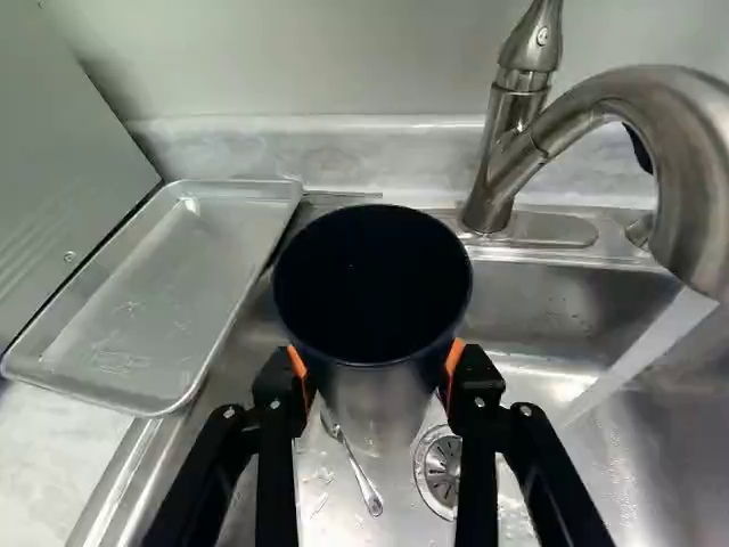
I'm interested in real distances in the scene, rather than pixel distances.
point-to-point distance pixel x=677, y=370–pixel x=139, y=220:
739 millimeters
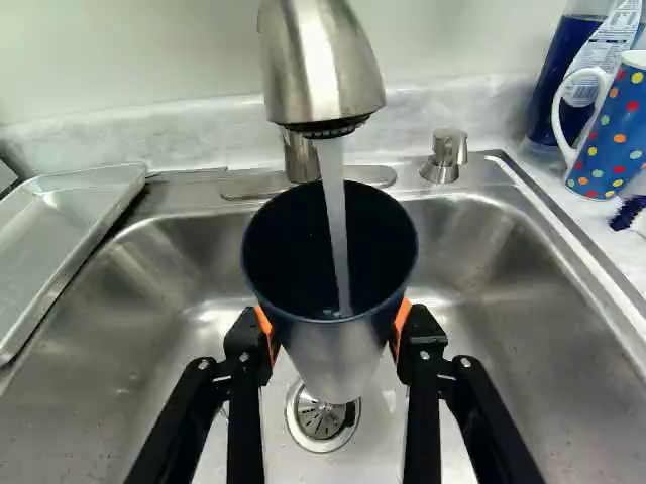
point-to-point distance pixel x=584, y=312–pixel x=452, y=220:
170 millimeters
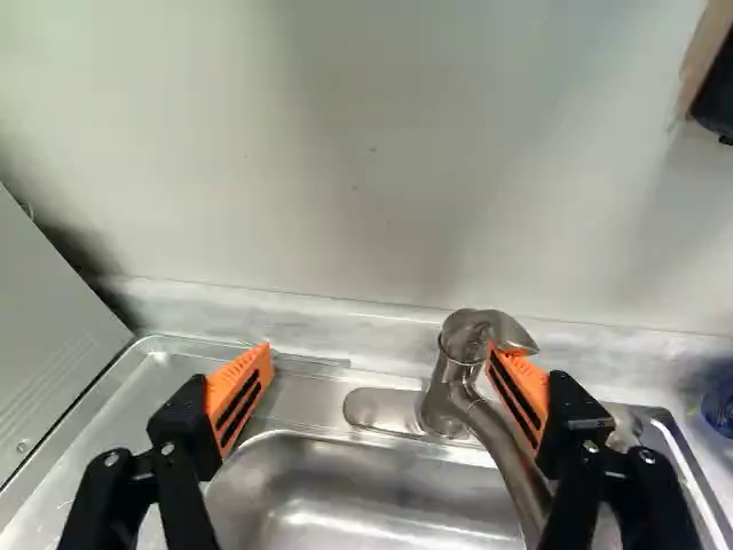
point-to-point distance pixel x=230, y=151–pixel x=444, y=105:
214 millimeters
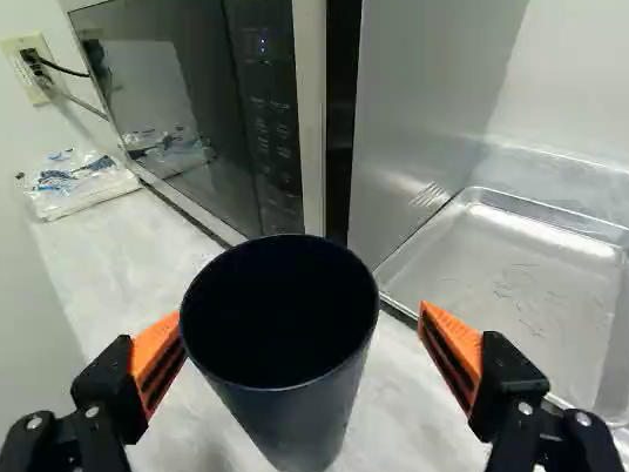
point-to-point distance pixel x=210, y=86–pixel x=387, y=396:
307 millimeters
